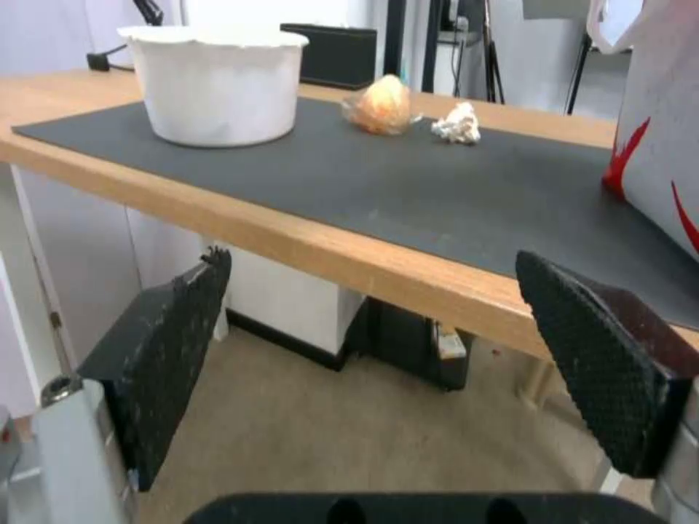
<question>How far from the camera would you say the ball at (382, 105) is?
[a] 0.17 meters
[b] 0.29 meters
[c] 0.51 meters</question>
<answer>[c] 0.51 meters</answer>
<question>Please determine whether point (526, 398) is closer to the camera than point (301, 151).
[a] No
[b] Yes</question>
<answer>[a] No</answer>
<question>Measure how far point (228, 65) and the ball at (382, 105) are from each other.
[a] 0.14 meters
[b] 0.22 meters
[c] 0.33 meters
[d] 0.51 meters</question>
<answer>[b] 0.22 meters</answer>
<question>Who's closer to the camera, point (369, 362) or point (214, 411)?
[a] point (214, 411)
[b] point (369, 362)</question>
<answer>[a] point (214, 411)</answer>
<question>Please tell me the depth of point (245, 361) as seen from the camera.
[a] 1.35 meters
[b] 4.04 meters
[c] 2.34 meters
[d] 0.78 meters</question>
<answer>[a] 1.35 meters</answer>
